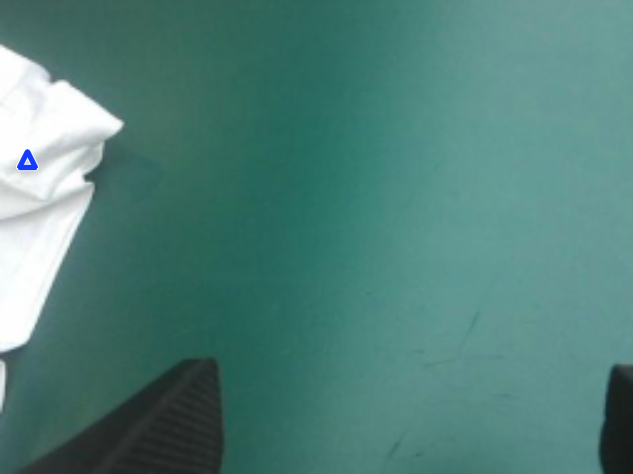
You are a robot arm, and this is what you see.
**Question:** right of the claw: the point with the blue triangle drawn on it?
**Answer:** Nope.

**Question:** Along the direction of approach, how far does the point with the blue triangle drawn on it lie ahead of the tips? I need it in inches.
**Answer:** 11 inches.

